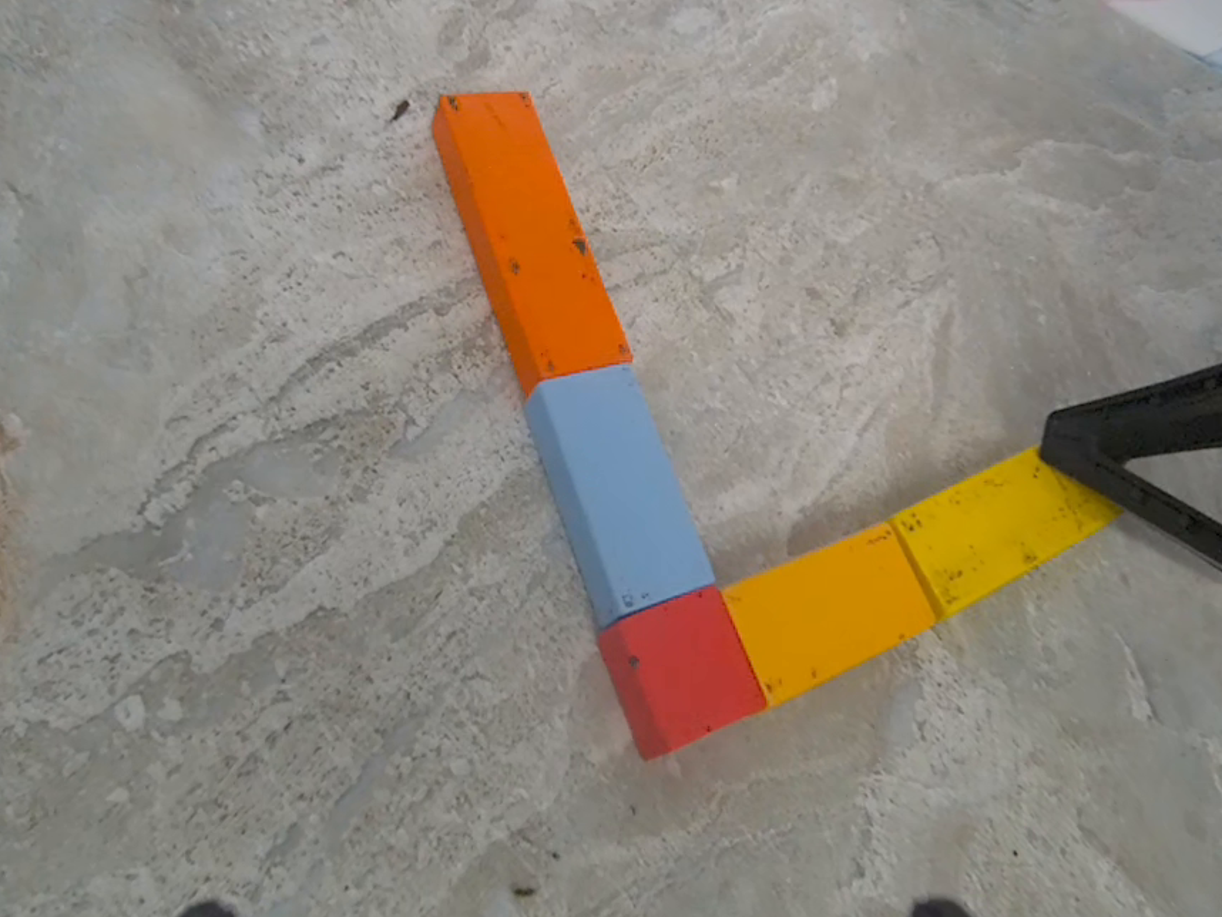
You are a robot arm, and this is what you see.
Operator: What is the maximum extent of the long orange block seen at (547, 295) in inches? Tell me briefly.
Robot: 3.4 in, roughly.
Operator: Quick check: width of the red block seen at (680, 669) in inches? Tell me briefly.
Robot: 1.3 in, roughly.
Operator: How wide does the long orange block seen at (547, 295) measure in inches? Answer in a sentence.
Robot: I'd put it at 1.2 in.
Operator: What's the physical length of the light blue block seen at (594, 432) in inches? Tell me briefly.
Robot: 2.3 in.
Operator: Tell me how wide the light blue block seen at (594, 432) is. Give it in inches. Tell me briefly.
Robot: 1.2 in, roughly.
